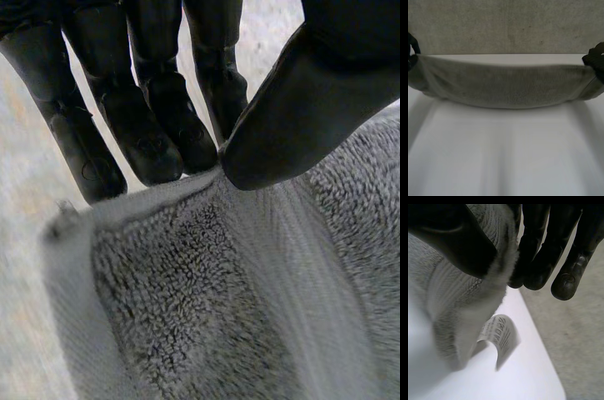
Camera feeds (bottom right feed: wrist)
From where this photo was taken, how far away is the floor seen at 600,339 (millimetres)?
563 mm

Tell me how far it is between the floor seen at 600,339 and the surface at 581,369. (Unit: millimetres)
139 mm

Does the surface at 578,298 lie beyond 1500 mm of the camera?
No

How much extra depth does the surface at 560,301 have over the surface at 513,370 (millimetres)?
163 mm

